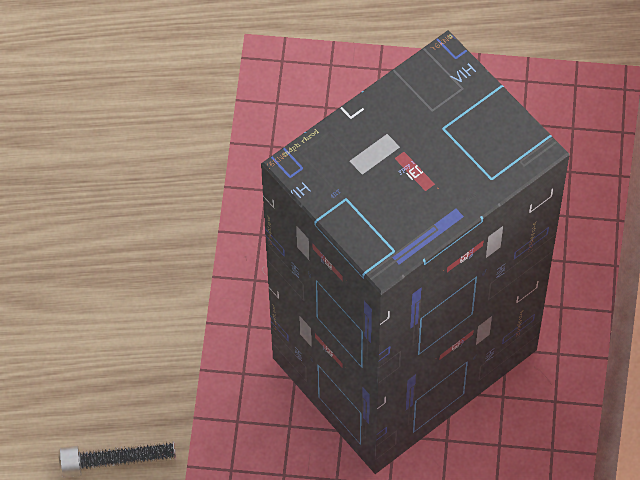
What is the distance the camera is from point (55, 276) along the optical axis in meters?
1.081

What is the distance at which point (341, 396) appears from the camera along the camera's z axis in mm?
1008

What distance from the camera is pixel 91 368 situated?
1062 millimetres

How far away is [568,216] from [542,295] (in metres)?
0.088

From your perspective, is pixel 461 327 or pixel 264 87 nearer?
pixel 461 327

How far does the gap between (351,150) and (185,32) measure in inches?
9.60

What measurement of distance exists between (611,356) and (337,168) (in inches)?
7.13

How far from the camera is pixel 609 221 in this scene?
1.090 metres

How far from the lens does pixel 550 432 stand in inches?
41.20

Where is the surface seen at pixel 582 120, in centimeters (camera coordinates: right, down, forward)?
(11.5, -5.2, 111.2)

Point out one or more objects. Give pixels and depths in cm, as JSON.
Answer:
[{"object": "bolt", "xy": [84, 459], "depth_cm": 103.4}]

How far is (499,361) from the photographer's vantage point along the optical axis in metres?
1.038

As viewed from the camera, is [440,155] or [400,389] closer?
[440,155]

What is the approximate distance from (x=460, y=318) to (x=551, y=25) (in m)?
0.218

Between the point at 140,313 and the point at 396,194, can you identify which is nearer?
the point at 396,194

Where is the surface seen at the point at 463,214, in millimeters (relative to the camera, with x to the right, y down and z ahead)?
(51, -9, 898)

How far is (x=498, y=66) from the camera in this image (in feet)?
3.690

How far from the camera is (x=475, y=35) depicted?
3.716 feet
